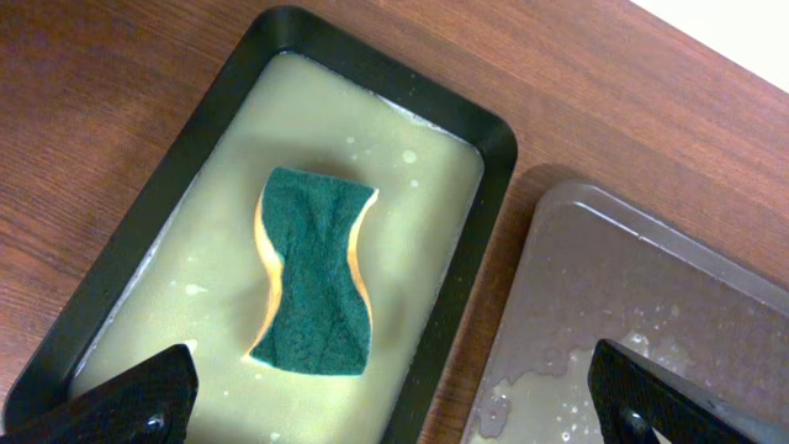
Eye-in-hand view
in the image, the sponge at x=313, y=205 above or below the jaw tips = above
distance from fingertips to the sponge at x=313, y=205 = 15.0cm
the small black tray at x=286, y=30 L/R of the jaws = left
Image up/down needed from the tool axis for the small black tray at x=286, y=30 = up
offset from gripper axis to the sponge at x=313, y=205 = 4.7cm left; 2.0cm down
